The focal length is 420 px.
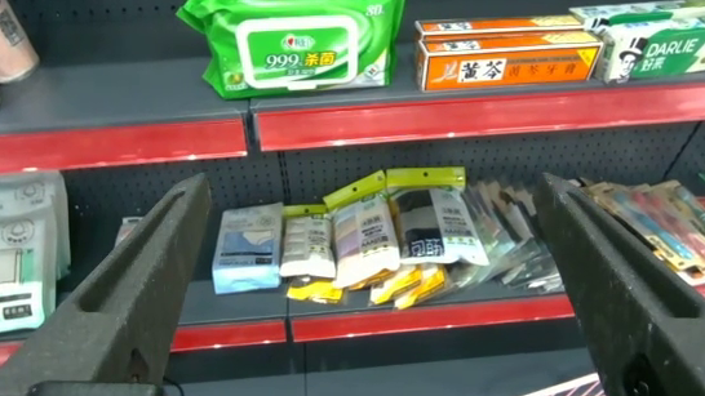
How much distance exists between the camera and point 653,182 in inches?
40.79

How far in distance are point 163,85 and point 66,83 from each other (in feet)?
0.399

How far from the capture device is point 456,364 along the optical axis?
3.574 feet

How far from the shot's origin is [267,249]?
78.8 cm

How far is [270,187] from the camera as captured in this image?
2.903 ft

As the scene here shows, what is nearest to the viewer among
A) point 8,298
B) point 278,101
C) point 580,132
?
point 278,101

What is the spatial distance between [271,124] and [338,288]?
39.7cm

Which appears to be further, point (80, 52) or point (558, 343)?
point (558, 343)

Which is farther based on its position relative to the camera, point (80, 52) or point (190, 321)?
point (190, 321)

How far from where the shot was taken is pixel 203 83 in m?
0.494

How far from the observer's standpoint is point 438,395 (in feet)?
3.401

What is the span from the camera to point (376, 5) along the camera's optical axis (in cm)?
40.4

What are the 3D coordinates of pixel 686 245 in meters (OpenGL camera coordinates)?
(0.656, -0.094, -0.864)

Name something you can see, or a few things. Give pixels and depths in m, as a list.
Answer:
- green wipes pack (293, 30): 0.402 m

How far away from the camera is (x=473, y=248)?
28.66 inches

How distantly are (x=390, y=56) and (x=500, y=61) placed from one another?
11.5 cm

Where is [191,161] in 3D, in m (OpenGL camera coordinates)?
(-0.323, 0.071, -0.839)

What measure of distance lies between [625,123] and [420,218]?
0.357m
